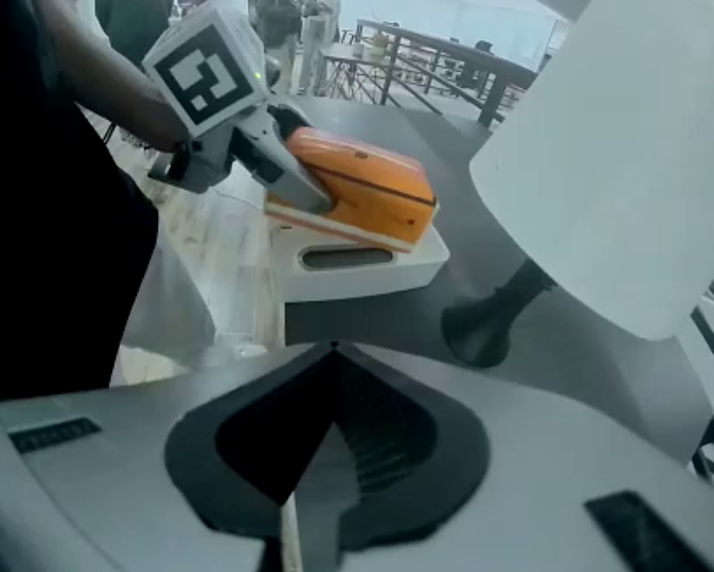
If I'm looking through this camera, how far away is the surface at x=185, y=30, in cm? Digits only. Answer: 9.3
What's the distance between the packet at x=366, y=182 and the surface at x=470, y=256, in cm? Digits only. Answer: 28.6
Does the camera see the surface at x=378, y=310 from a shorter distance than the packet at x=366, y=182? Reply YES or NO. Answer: NO
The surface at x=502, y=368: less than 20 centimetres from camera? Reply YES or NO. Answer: NO
